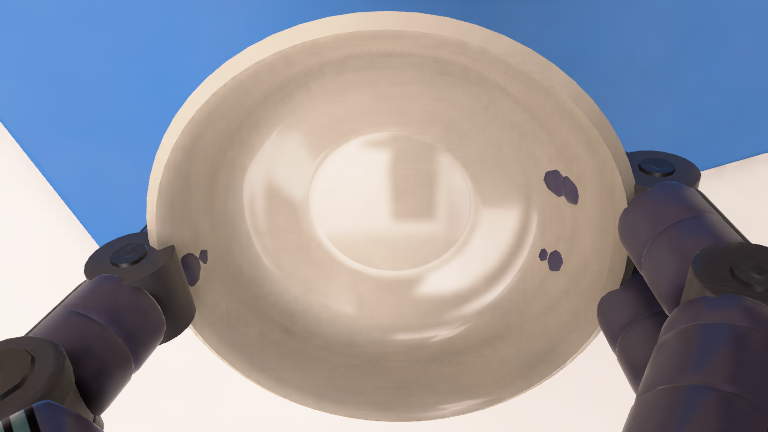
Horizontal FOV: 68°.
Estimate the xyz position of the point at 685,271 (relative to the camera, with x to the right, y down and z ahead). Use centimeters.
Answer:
(3.2, 0.6, 6.0)

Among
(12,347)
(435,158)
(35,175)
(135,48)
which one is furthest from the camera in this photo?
(35,175)

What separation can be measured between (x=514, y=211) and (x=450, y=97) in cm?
2.2

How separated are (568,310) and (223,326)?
5.4cm

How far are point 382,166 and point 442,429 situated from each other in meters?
0.22

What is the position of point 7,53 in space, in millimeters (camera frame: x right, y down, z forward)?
(-105, -45, 158)

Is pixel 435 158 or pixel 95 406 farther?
pixel 435 158

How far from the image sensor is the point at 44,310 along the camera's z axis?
22.7 centimetres

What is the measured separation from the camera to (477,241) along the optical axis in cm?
9.5

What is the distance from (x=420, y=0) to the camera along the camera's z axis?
0.497 ft

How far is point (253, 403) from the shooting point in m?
0.26

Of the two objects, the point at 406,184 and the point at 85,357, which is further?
the point at 406,184

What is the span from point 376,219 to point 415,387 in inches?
1.18

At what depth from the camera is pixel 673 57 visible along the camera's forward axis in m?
0.16

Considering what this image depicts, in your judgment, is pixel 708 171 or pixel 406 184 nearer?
pixel 406 184

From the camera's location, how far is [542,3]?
152mm

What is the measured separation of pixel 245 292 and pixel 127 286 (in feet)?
0.08

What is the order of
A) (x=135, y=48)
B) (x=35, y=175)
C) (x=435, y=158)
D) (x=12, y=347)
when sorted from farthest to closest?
(x=35, y=175), (x=135, y=48), (x=435, y=158), (x=12, y=347)

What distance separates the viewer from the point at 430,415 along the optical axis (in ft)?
0.31

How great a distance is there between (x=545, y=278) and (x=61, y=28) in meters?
0.14

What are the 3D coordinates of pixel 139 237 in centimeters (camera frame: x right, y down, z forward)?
(-3.6, 0.3, 8.2)

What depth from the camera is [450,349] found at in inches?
3.95

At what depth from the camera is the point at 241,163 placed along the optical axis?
8.6cm
